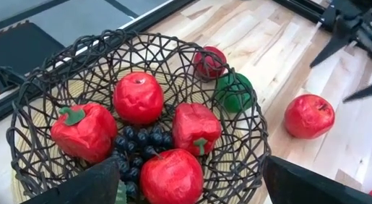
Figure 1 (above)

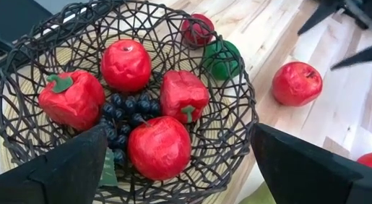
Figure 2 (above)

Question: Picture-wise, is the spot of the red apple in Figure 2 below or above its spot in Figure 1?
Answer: above

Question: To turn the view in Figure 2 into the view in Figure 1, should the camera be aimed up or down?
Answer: up

